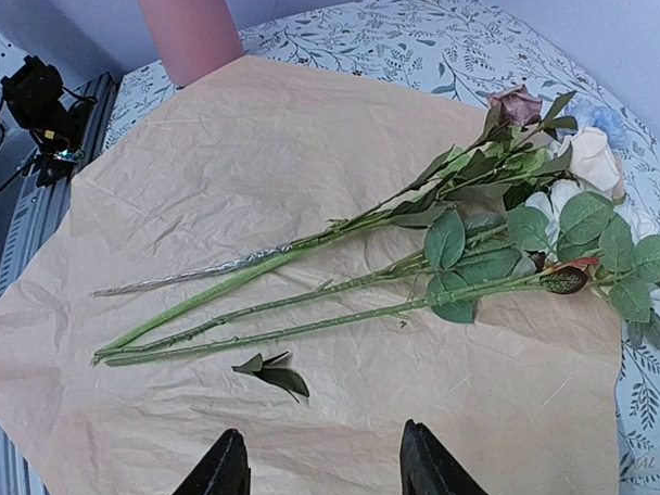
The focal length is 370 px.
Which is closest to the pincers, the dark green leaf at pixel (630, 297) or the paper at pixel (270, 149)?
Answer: the dark green leaf
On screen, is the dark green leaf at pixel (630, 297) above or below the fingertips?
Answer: above
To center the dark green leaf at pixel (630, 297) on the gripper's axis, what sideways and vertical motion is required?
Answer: 8.7 inches right, 1.0 inches down
